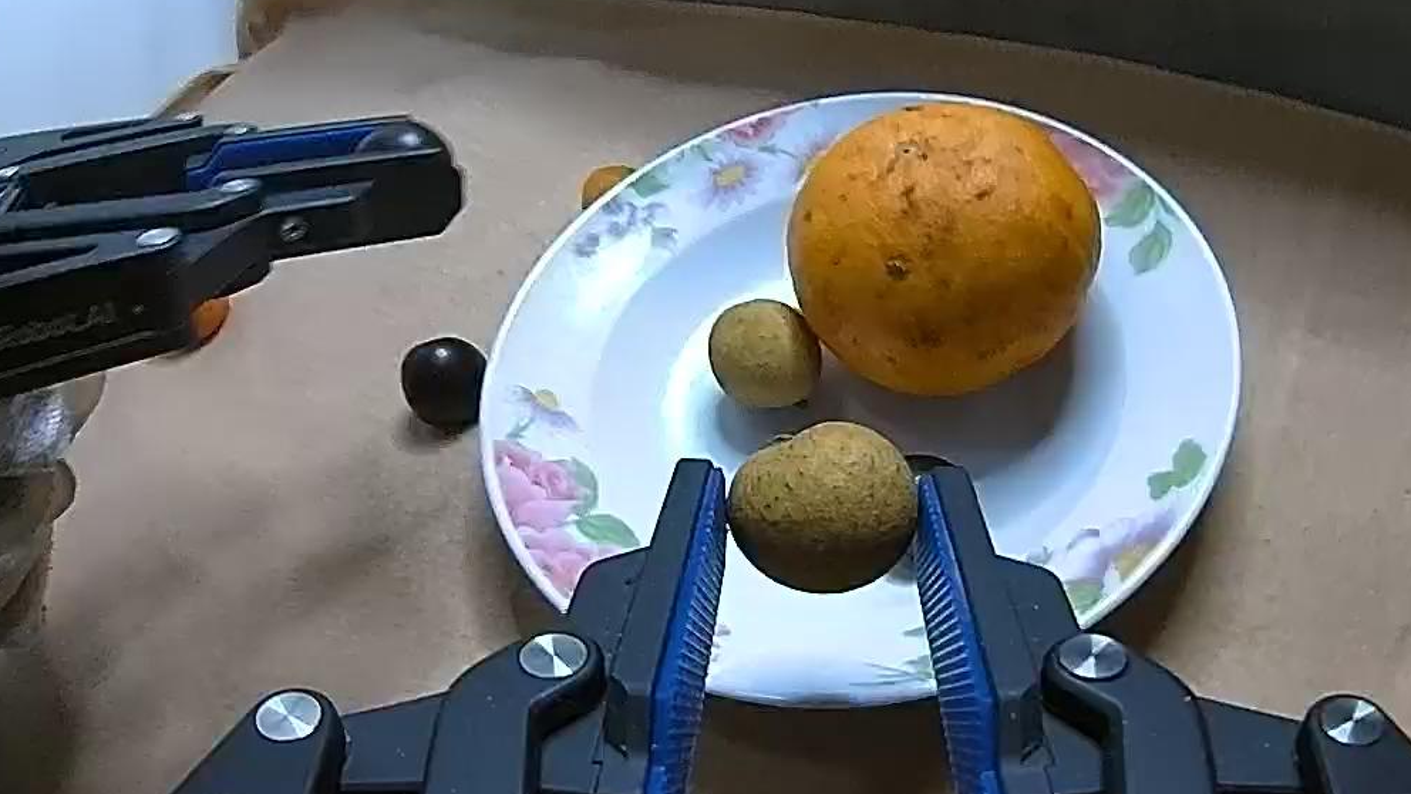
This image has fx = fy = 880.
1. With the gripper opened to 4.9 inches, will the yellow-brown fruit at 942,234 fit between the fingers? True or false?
True
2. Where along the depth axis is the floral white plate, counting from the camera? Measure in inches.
About 7.1 inches
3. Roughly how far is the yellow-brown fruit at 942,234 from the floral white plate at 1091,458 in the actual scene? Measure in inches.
About 2.3 inches
